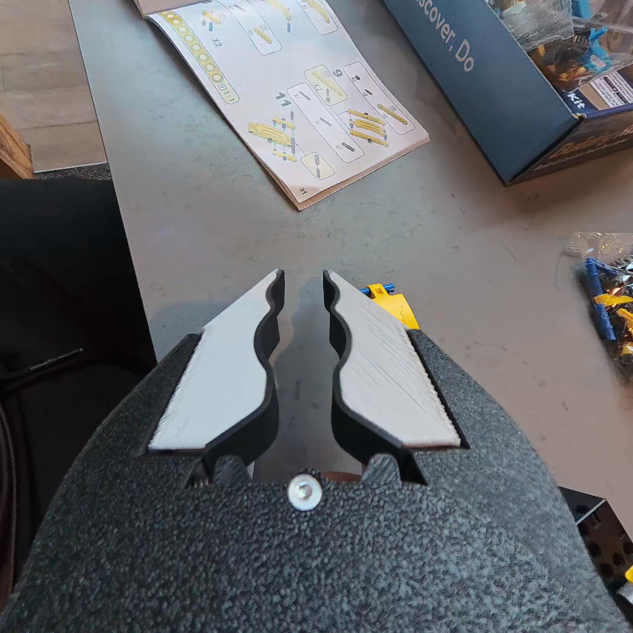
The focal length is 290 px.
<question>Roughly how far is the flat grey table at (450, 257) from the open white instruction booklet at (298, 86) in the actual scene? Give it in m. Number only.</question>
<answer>0.161</answer>
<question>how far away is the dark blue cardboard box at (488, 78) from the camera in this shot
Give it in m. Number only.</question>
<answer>0.203</answer>
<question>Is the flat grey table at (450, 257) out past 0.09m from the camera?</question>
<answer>Yes</answer>
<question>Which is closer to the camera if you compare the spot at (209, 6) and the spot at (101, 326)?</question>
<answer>spot at (209, 6)</answer>
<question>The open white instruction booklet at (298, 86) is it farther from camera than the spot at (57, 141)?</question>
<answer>No</answer>
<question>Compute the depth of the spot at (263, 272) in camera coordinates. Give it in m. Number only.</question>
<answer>0.165</answer>
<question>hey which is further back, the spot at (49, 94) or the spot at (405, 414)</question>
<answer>spot at (49, 94)</answer>
